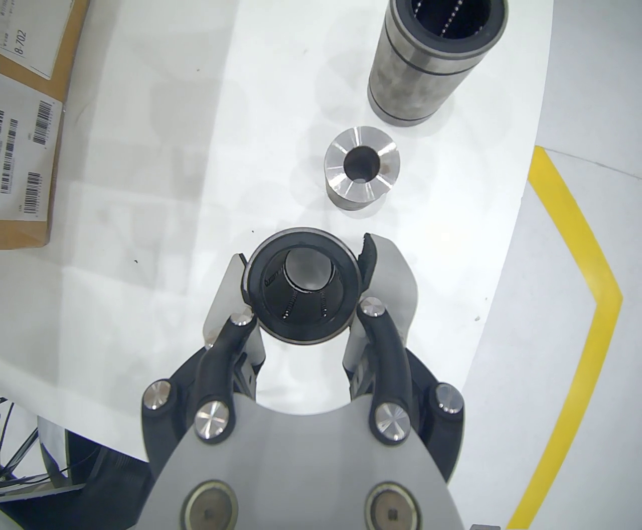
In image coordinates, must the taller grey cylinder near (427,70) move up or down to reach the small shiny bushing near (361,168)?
Down.
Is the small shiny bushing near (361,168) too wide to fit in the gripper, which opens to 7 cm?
No.
